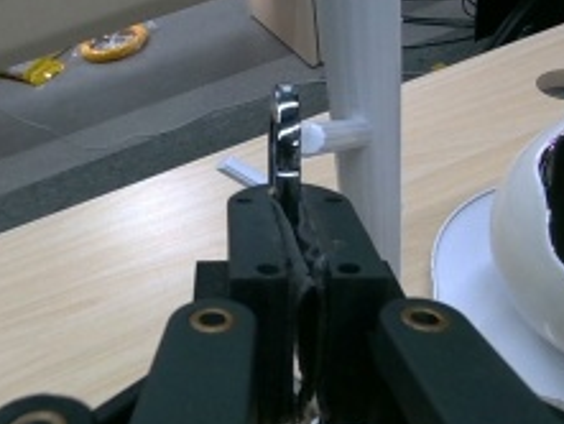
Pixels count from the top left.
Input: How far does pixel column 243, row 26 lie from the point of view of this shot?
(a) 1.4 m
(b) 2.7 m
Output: (b)
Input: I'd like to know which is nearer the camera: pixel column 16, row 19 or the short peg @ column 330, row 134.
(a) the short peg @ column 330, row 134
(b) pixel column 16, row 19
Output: (a)
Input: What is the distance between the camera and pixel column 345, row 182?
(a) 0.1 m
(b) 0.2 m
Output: (b)
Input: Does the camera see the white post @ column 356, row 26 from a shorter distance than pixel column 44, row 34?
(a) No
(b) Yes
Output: (b)
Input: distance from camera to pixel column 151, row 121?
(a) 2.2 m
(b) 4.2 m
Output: (a)
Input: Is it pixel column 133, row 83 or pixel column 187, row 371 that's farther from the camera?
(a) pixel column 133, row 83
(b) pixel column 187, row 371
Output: (a)
